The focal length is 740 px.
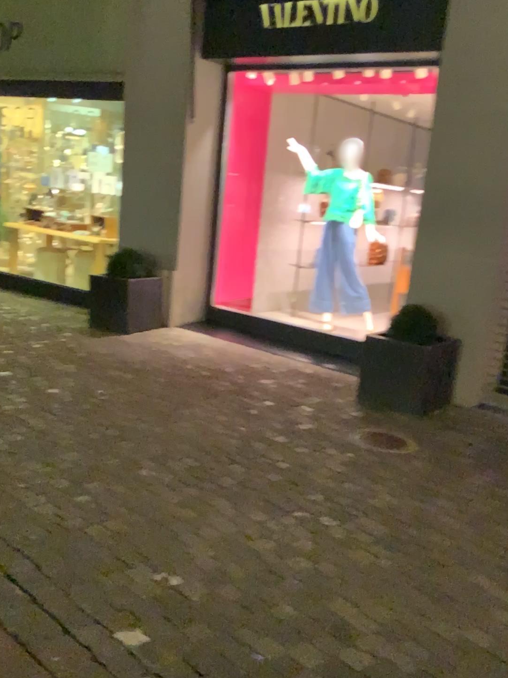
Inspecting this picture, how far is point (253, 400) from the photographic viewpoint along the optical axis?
16.3ft

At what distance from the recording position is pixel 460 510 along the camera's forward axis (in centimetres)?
352

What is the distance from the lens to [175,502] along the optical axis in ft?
10.9

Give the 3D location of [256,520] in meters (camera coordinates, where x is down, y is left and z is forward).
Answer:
(0.79, -0.01, 3.22)

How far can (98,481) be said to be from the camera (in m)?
3.50

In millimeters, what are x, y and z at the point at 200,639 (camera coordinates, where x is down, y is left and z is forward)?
(971, 173, 2362)

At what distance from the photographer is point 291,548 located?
2.99 m

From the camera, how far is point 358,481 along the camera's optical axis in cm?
376

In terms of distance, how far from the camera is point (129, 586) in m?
2.62

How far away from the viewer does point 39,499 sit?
3268 millimetres

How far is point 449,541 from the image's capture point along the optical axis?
3172mm
